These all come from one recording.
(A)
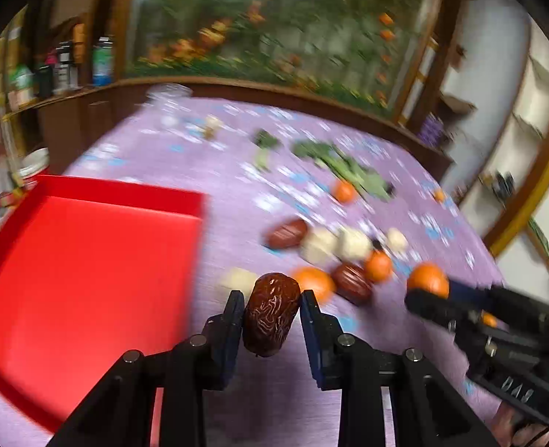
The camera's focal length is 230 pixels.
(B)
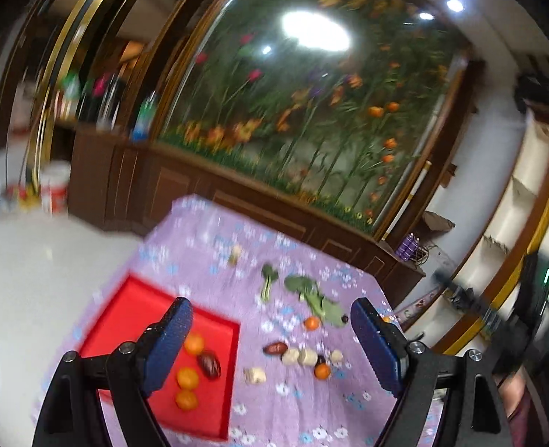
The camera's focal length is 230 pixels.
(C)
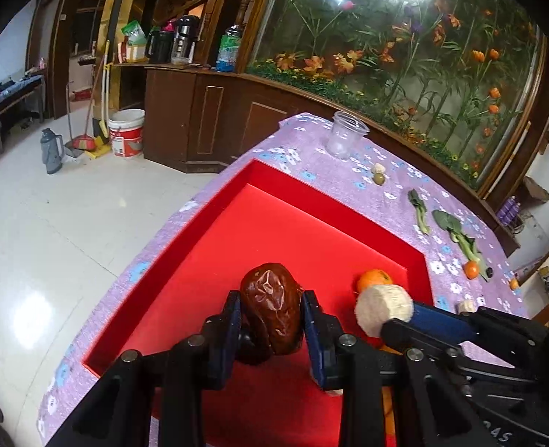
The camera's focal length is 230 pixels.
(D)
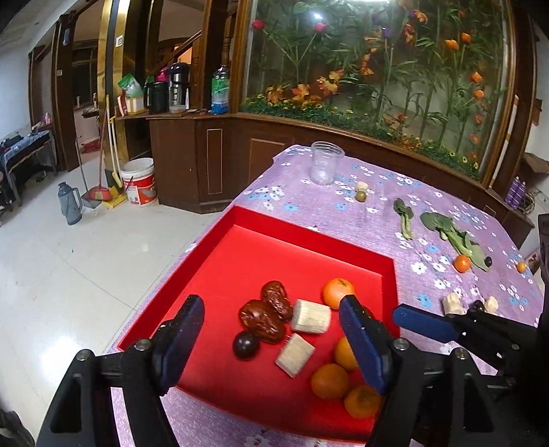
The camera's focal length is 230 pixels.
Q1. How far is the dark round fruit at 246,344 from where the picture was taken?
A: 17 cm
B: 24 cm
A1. A

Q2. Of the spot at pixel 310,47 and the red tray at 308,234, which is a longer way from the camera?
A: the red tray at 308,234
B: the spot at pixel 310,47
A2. B

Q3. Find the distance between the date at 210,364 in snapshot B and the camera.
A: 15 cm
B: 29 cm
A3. B

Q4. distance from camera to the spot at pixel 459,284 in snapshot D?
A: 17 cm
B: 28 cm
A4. B

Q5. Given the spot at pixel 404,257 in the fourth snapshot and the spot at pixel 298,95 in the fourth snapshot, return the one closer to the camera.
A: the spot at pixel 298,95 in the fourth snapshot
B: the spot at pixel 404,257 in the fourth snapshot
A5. B

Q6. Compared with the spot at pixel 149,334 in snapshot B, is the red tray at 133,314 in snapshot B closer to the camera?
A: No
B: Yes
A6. A

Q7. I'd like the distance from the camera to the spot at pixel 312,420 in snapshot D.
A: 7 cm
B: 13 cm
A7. B

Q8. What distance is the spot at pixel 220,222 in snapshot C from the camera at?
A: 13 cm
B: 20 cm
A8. B

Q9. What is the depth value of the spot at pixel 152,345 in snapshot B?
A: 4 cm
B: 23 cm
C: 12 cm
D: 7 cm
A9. D

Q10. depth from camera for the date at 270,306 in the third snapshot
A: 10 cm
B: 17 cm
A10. A

